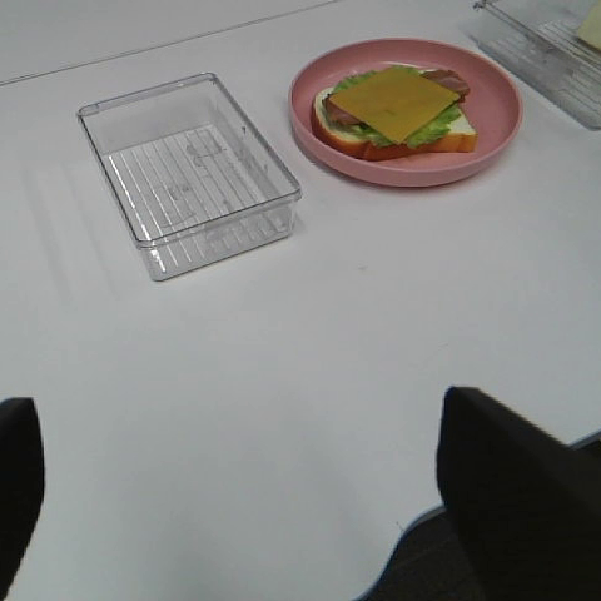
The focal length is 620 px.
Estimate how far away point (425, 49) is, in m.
0.629
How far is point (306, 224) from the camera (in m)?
0.511
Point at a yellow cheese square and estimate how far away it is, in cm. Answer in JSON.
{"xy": [397, 100], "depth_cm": 55.8}
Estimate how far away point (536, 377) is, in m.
0.405
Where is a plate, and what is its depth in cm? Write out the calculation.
Location: (492, 107)
Edge pixels: (291, 112), (521, 112)
Size in pixels = 521 - 291 = 230 px
Real size ~ 20.4 cm
Depth = focal length * real size / size in pixels = 620 * 20.4 / 230 = 55.0 cm
